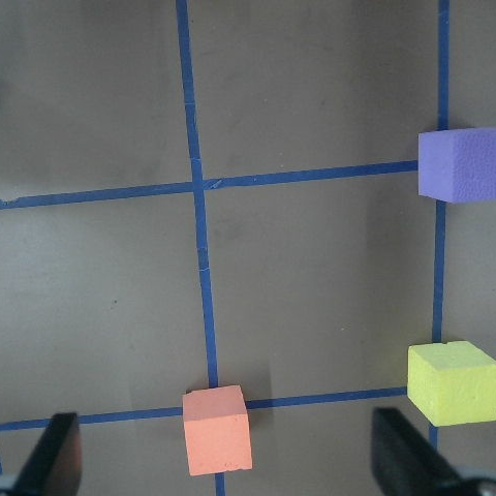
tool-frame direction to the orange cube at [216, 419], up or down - down
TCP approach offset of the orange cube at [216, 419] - 276 millimetres
